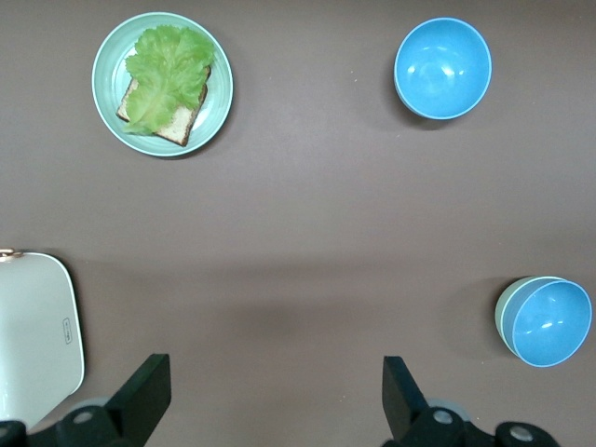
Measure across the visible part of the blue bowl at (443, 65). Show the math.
Physical span ~ 13.2 cm
Edge pixels: (394, 68), (491, 68)
Span in the image = 491 - 394 = 97 px
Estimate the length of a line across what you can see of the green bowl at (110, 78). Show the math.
Physical span ~ 19.8 cm
Edge pixels: (92, 84), (232, 84)
Span in the image = 232 - 92 = 140 px
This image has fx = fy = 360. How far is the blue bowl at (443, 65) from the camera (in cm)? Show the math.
Depth = focal length * physical span / span in the image = 360 * 13.2 / 97 = 49.0 cm
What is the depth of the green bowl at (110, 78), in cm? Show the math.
Depth = focal length * physical span / span in the image = 360 * 19.8 / 140 = 50.9 cm
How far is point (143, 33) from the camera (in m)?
0.483
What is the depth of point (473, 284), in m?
0.577
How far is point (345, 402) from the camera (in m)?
0.593
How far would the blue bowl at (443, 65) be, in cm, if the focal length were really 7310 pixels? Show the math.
Depth = focal length * physical span / span in the image = 7310 * 13.2 / 97 = 994.8 cm
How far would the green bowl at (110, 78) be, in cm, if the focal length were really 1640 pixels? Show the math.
Depth = focal length * physical span / span in the image = 1640 * 19.8 / 140 = 231.9 cm
